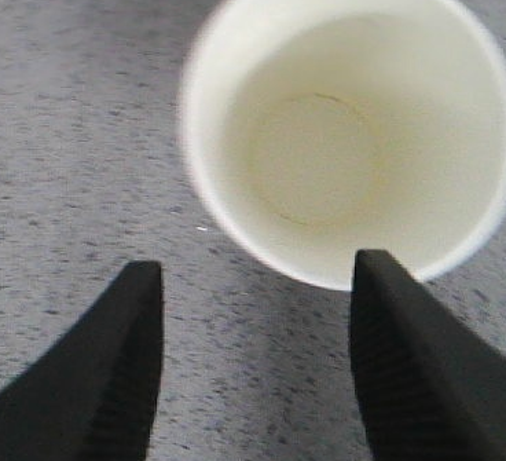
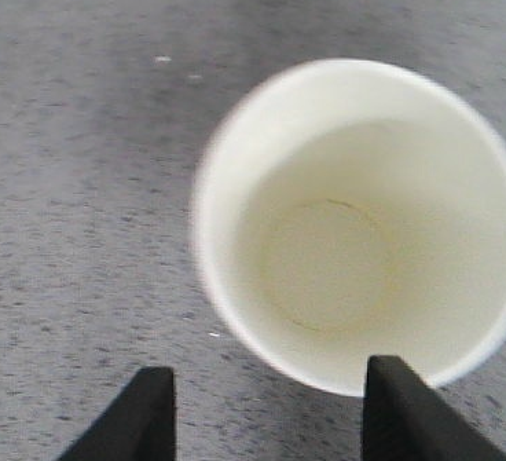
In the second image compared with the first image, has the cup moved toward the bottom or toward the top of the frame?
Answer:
toward the bottom
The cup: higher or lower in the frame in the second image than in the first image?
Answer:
lower
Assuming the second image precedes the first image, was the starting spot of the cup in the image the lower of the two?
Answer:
yes
